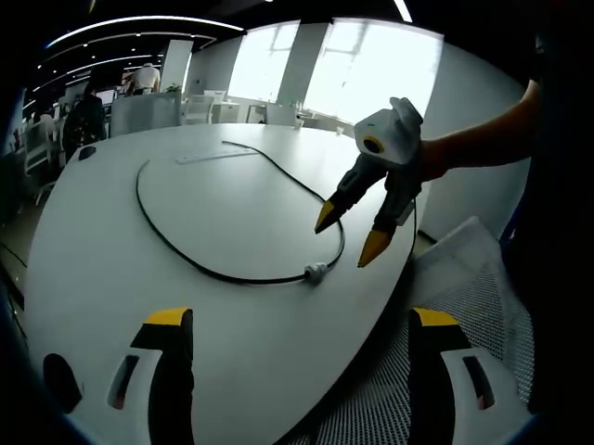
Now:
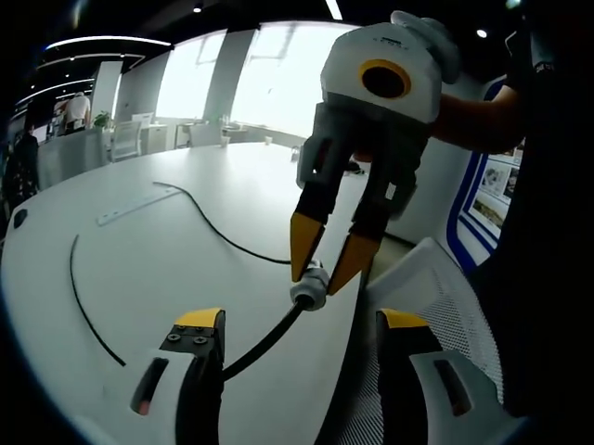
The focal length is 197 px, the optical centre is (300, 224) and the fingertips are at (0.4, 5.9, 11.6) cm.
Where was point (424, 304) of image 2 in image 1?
[465, 280]
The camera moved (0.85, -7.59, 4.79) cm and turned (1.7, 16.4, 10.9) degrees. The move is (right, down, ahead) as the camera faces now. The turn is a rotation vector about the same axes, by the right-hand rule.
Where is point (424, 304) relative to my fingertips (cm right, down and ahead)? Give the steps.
Match in image 1: (465, 280)
Lens distortion: too large to triangulate
Depth: about 23.0 cm
Right of the camera: about 18.3 cm
Down from the camera: about 11.8 cm
From the fingertips = (right, down, depth) - fingertips = (18.3, 11.8, 23.0) - (0.4, 5.9, 11.6) = (17.9, 5.9, 11.4) cm
Is that point where the fingertips would close? no
